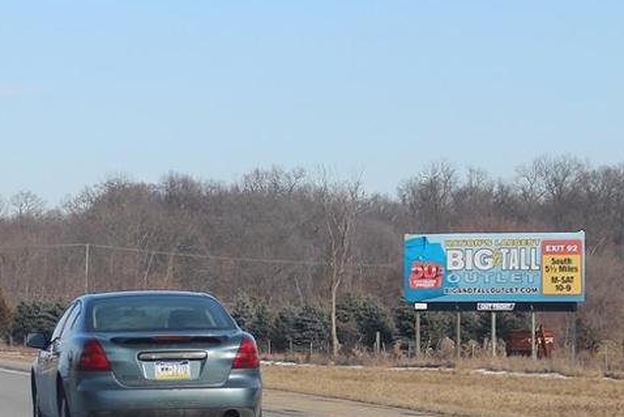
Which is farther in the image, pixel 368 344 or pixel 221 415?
pixel 368 344

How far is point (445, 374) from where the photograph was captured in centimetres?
4639

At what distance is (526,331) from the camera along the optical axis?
62341 mm

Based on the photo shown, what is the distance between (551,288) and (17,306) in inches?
1201

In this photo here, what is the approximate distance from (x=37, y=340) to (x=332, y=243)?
5221 centimetres

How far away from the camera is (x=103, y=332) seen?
51.8 feet

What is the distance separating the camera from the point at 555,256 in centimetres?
5760

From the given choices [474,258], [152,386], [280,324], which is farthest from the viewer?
[280,324]

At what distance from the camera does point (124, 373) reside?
15406 millimetres

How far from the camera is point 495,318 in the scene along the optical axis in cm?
6187

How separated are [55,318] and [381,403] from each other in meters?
48.8

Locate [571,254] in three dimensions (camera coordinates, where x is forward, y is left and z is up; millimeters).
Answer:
(57602, -9613, -1693)

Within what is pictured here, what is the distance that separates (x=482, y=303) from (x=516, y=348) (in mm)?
3909

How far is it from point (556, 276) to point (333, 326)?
8.79 metres

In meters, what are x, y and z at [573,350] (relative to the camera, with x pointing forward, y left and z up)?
(55.79, -9.44, -5.12)

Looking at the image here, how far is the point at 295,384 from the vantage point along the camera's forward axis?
33.8 metres

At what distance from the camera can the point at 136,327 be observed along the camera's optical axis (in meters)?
16.1

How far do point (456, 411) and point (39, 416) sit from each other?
8.98 metres

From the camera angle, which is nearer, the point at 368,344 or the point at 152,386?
the point at 152,386

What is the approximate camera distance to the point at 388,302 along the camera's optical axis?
78102 mm

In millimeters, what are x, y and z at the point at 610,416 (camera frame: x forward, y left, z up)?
(28062, -5422, -3768)

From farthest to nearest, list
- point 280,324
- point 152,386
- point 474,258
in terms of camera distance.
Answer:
1. point 280,324
2. point 474,258
3. point 152,386

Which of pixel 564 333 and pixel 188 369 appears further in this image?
pixel 564 333
